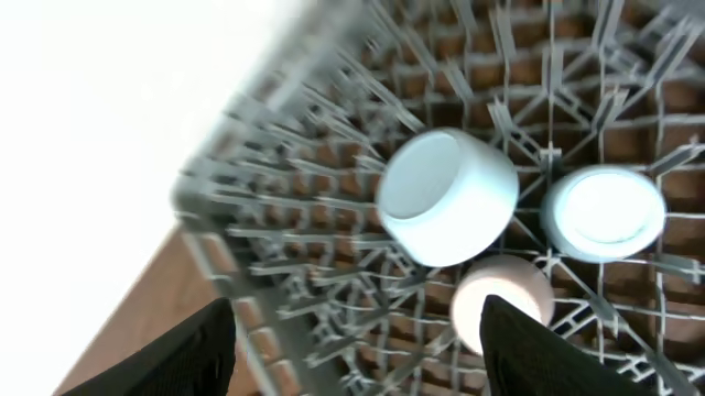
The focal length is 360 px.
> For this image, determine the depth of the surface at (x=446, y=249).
0.259 meters
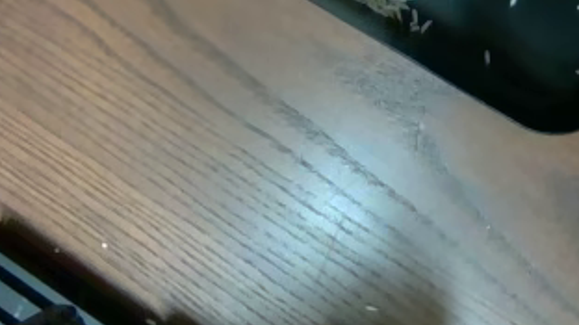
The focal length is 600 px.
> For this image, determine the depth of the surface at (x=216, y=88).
0.295 meters
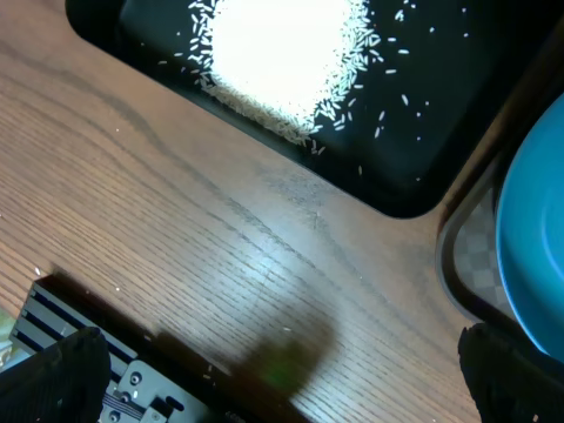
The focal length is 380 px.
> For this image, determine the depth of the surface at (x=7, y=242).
0.327 meters
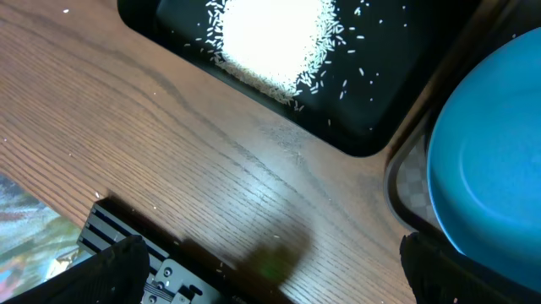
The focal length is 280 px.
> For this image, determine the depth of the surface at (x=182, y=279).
0.283 meters
